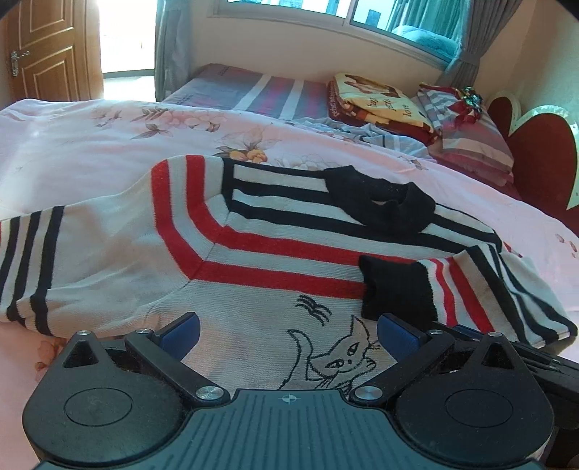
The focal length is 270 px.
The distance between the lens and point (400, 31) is 148 centimeters.
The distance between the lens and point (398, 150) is 85 centimeters.
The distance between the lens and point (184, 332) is 12 centimeters.
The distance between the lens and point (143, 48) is 216 centimeters.
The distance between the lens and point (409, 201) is 32 centimeters.
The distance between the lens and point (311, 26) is 122 centimeters.
